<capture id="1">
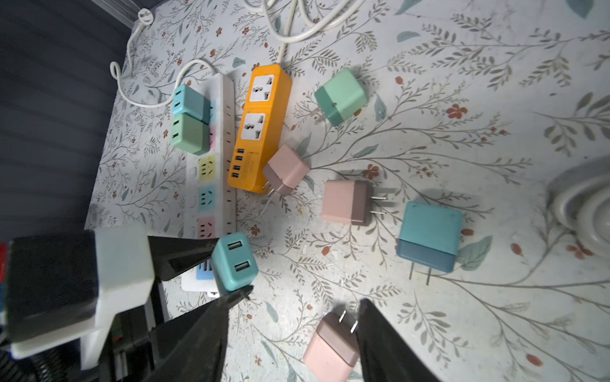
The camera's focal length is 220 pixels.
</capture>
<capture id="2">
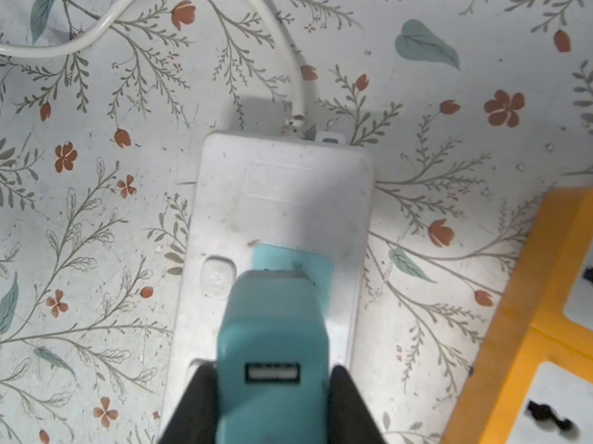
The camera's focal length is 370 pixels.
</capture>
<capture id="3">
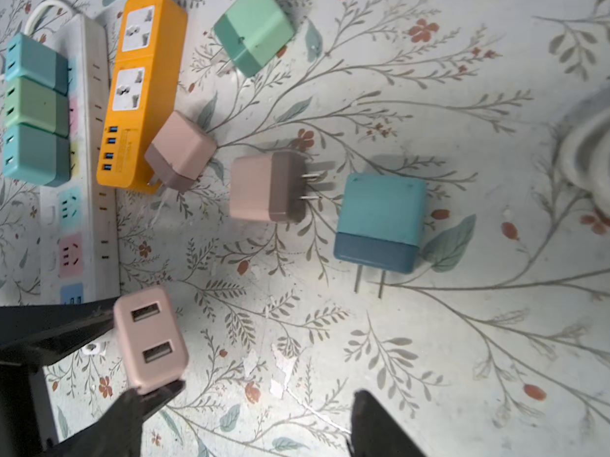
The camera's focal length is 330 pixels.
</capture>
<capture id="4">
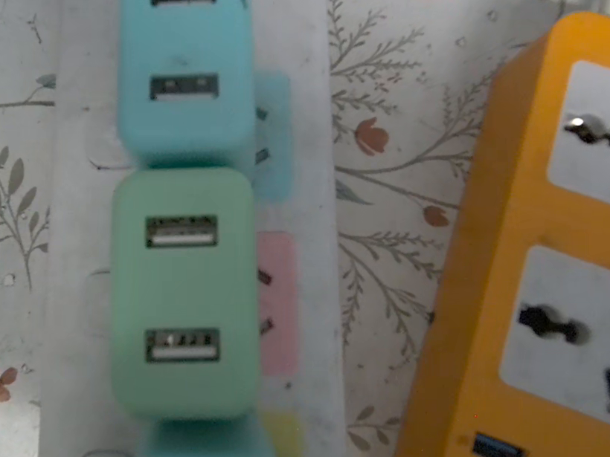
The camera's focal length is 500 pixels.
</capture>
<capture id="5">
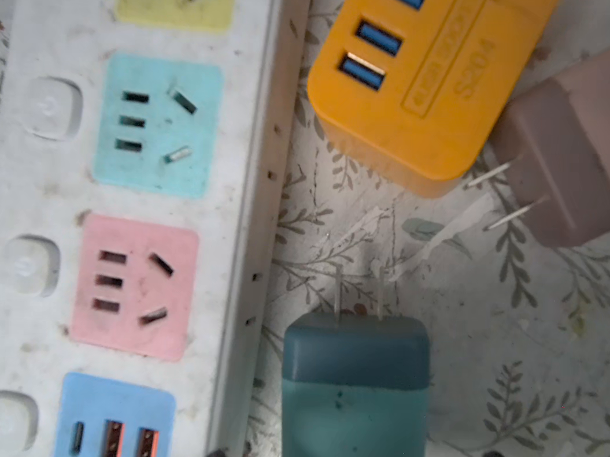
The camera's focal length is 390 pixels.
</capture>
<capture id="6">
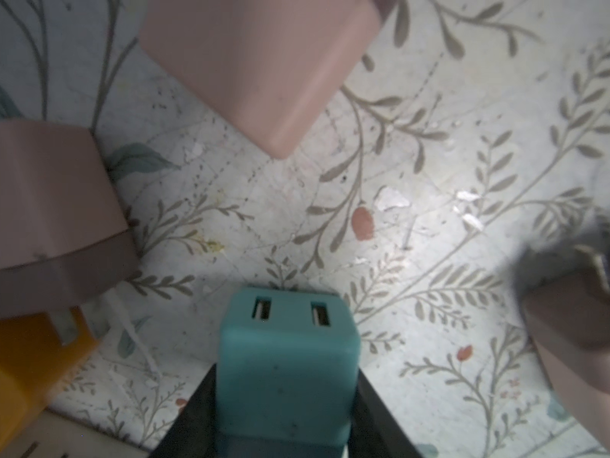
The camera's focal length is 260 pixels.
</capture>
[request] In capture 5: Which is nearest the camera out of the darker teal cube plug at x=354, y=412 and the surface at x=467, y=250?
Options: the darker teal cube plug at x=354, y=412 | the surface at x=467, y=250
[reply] the darker teal cube plug at x=354, y=412
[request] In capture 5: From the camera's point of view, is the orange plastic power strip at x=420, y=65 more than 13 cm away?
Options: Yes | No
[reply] No
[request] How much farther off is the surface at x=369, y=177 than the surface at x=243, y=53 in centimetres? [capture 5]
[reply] 2.0 cm
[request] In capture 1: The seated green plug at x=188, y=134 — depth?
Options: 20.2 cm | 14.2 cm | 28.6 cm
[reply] 28.6 cm
